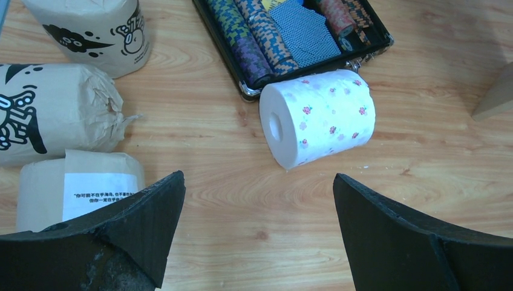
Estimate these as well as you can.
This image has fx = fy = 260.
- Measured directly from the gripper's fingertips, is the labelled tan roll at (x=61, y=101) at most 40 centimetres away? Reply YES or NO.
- YES.
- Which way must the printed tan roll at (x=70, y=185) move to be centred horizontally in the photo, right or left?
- Right.
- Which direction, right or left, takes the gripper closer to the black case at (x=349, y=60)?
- Right.
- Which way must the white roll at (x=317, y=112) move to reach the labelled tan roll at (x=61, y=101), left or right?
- Left.
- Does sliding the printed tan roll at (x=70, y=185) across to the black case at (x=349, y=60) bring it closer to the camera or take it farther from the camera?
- Farther.
